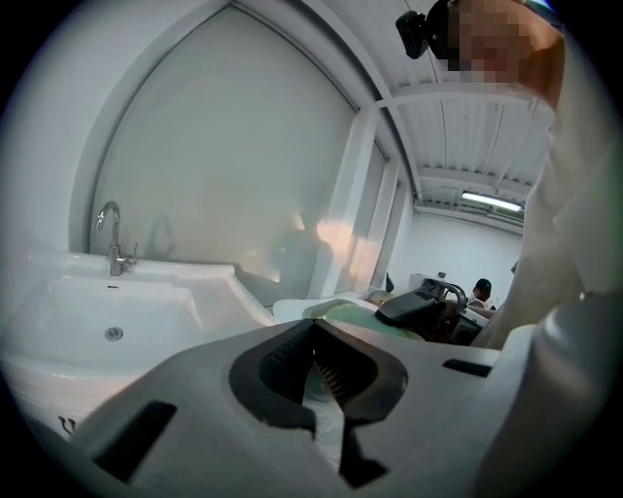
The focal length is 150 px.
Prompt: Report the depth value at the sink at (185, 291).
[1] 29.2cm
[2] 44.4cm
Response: [2]

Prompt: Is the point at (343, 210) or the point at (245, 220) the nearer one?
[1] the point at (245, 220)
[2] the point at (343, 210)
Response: [1]

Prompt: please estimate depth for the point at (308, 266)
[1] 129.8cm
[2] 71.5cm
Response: [1]

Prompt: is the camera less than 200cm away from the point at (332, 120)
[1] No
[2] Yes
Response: [2]

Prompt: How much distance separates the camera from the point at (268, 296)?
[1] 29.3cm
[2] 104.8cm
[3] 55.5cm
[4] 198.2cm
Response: [2]

